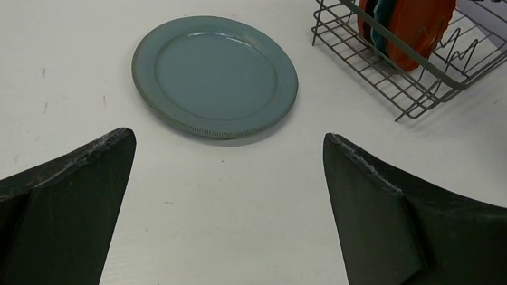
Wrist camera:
What's the approach-axis offset to the teal plate near column 215, row 78 from the fingertips? Round it.
roughly 24 cm
Lateral offset, tool tip to the teal plate near column 215, row 78? Round it.
3 cm left
